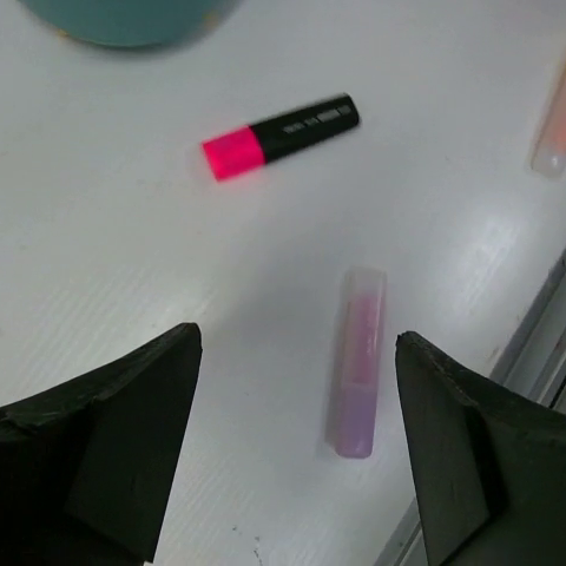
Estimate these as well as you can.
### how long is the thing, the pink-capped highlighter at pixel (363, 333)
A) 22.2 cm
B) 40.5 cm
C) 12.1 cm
C)

